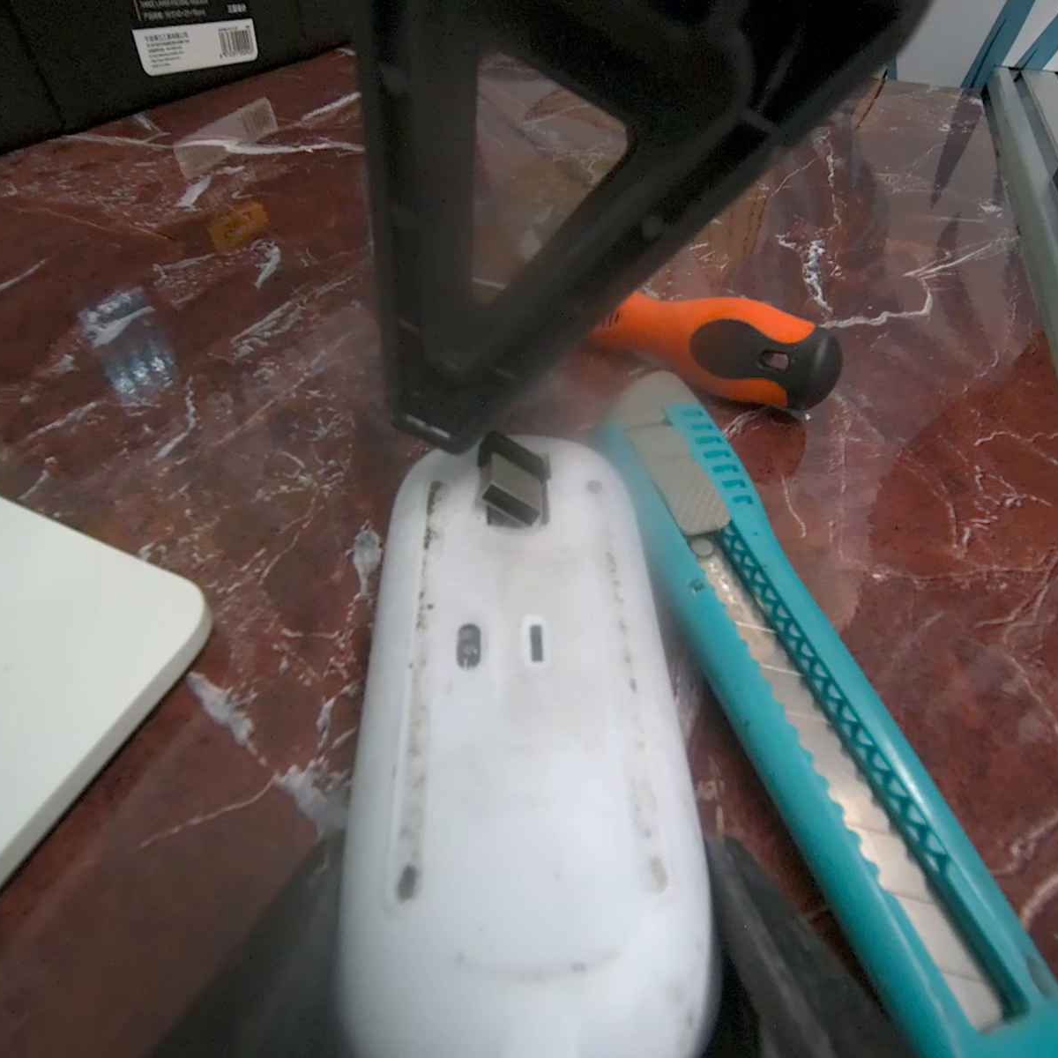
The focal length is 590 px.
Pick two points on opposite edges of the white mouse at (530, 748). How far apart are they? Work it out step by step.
Physical size ≈ 5.1 cm
Endpoints: (358, 748), (684, 748)
Size in pixels = 684 - 358 = 326 px
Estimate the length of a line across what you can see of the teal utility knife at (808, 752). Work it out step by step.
Physical size ≈ 2.7 cm
Endpoints: (763, 780), (883, 707)
Size in pixels = sqrt((883 - 763)^2 + (780 - 707)^2) = 140 px
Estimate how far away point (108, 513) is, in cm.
15.4
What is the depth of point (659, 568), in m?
0.13
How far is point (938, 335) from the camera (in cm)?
21.3
